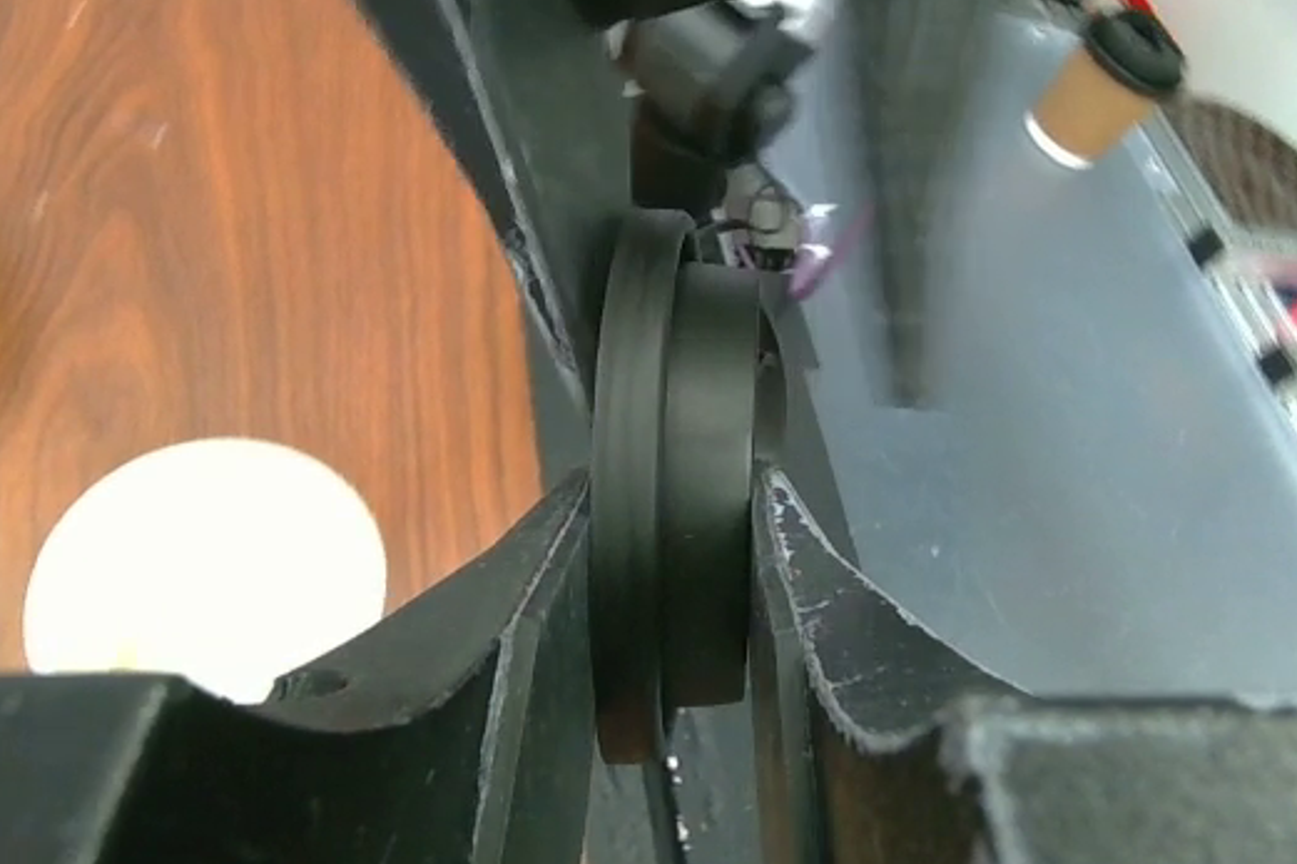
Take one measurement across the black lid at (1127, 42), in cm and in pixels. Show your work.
True size ≈ 8.0 cm
Edges: (1100, 15), (1176, 91)
Apparent size = √((1176 − 1100)² + (91 − 15)²) = 107 px
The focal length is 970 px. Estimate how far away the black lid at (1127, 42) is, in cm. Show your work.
Depth = focal length × true size / apparent size = 970 × 8.0 / 107 = 72.5 cm
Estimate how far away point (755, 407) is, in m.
0.137
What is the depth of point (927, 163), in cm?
12.7
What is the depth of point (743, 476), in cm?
13.0
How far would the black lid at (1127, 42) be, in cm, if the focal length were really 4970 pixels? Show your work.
Depth = focal length × true size / apparent size = 4970 × 8.0 / 107 = 371.6 cm
